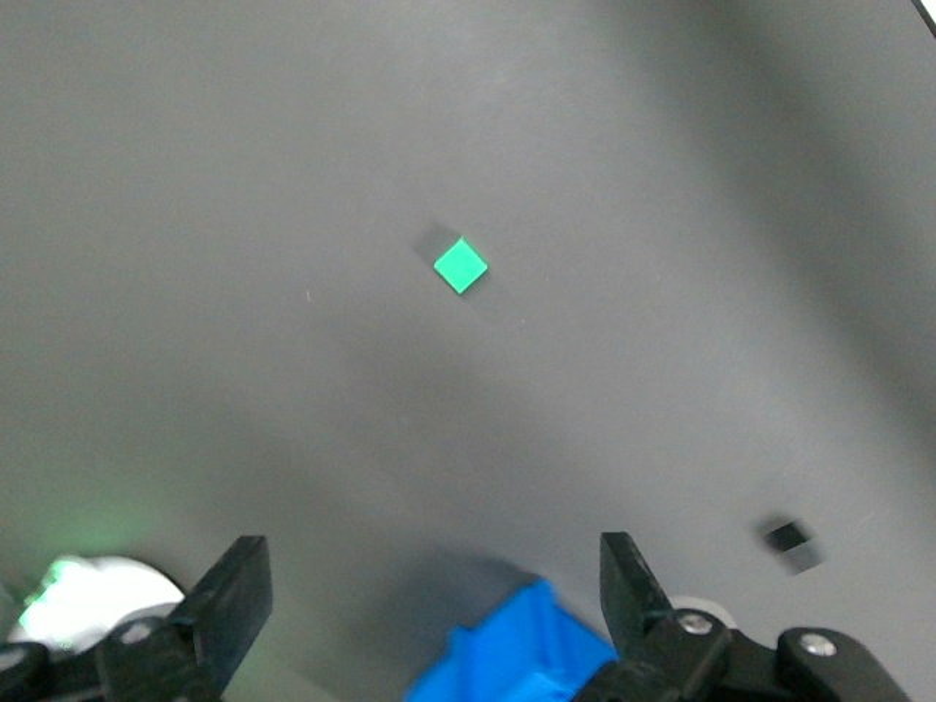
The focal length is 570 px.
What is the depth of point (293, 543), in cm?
64.8
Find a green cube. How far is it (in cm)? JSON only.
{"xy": [459, 263], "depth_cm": 51.4}
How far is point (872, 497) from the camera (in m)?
0.614
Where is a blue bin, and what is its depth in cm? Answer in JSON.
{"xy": [531, 651], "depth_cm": 54.3}
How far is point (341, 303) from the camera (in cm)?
55.9
